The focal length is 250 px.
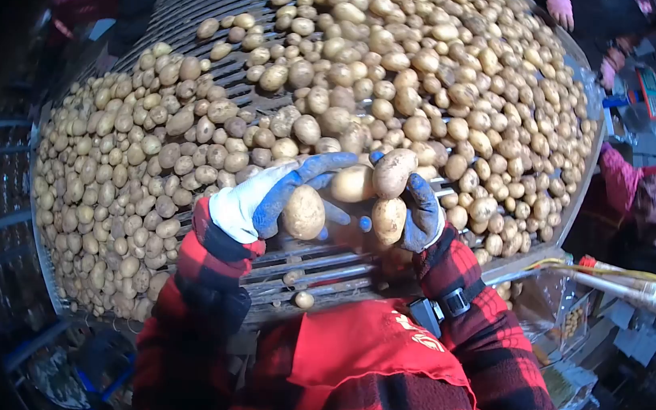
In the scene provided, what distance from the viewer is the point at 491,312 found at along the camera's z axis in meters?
0.262

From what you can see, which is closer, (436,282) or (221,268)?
(221,268)

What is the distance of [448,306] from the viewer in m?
0.295

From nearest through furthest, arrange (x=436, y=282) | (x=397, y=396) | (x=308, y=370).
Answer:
(x=397, y=396) → (x=308, y=370) → (x=436, y=282)

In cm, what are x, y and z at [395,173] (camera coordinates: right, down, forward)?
(7.5, -3.6, 27.0)

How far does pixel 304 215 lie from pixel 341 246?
21.4 cm

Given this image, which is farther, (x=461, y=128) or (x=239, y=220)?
(x=461, y=128)

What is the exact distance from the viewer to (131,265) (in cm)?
44.1

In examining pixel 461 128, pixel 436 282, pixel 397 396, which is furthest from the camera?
pixel 461 128

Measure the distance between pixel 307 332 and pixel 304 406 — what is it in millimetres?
110

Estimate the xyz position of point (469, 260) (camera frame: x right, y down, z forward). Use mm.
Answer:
(199, 76, 301)

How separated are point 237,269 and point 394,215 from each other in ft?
0.678

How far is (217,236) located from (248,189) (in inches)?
2.46

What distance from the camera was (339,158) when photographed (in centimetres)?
30.7

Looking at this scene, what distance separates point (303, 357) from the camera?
0.207 meters

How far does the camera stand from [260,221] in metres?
0.268

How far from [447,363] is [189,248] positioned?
30.4 centimetres

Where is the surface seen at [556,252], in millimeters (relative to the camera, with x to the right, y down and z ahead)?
(598, 113, 430)

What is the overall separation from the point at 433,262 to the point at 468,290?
6.9 cm

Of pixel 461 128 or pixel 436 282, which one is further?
pixel 461 128

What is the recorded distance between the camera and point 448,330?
0.942 ft

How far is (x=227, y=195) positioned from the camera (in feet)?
0.862

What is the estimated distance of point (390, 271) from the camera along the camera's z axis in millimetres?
468
